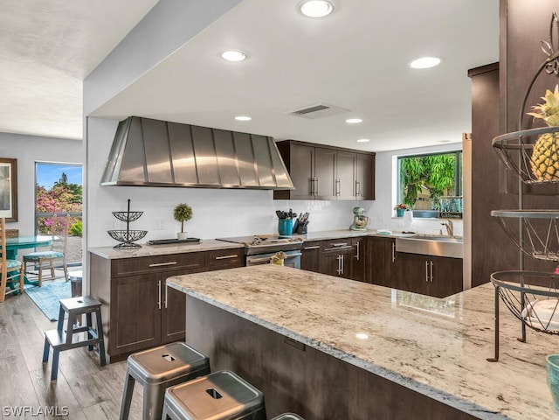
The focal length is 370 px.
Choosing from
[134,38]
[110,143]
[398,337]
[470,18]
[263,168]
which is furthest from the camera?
[263,168]

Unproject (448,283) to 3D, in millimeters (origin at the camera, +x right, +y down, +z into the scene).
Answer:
(2068, 903, 4504)

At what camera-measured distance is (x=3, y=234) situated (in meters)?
4.81

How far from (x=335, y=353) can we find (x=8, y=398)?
2.65 meters

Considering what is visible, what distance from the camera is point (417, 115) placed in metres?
3.48

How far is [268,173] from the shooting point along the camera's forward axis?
4570 millimetres

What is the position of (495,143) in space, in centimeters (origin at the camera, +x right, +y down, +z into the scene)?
(58, -18, 99)

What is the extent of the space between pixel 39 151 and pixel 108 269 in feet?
14.9

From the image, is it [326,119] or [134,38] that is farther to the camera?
[326,119]

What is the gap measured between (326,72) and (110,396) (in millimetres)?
2647

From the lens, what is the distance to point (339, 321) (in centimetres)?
130

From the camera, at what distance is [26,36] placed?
2.53 m

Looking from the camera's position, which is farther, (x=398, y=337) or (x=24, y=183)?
(x=24, y=183)

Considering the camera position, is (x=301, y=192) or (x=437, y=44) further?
(x=301, y=192)

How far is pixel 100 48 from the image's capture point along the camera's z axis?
2.75 meters

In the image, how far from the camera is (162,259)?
3391mm

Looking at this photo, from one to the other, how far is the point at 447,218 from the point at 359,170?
149 centimetres

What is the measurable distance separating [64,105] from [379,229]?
4.75m

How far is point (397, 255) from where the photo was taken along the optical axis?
16.6 ft

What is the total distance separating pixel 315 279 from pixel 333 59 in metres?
1.25

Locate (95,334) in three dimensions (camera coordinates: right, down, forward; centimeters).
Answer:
(-160, 108, 320)

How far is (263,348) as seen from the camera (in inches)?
66.6

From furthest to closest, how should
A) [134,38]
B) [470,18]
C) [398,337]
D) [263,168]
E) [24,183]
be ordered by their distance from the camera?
[24,183] > [263,168] > [134,38] > [470,18] > [398,337]
